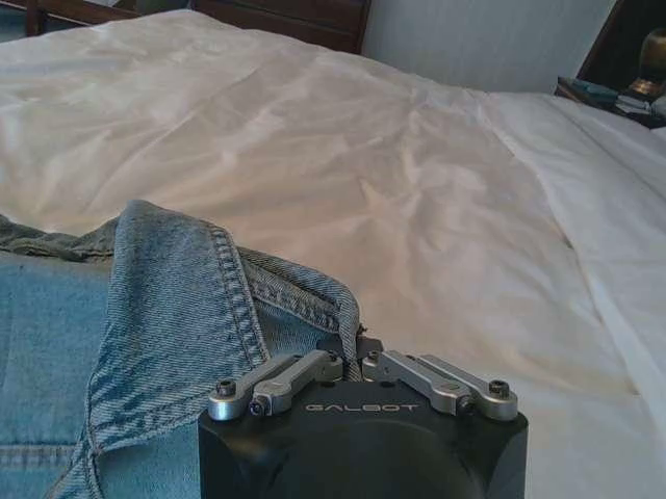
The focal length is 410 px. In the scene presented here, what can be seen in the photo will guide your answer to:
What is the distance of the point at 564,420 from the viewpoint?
325 mm

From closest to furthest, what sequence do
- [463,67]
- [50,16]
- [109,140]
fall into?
1. [109,140]
2. [50,16]
3. [463,67]

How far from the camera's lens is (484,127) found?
1012mm

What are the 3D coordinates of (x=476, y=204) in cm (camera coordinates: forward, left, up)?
(58.6, -21.3, 6.8)

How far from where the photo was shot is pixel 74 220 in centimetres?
44.2

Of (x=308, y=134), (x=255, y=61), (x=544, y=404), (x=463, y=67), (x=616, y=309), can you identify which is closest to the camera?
(x=544, y=404)

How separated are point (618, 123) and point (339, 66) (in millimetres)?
741

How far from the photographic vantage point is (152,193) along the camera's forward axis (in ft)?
1.608

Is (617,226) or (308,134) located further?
(308,134)

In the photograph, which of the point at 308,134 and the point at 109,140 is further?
the point at 308,134

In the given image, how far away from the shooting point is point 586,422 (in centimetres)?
32.7

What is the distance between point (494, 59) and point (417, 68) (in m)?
0.558

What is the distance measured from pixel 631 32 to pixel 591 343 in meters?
3.167

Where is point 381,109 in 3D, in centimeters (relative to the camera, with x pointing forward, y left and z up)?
(94.5, -12.3, 33.0)

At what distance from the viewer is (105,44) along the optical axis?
2.908 ft

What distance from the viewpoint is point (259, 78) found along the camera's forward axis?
899 millimetres

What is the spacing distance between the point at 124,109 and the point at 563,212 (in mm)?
694

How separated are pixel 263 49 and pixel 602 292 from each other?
3.270 ft

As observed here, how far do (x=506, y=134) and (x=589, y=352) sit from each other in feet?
2.204

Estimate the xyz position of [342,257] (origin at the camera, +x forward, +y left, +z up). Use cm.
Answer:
(46.2, -1.6, -0.7)

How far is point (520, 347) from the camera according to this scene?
0.397m

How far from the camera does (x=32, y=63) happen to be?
28.28 inches

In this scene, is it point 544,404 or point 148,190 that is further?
point 148,190
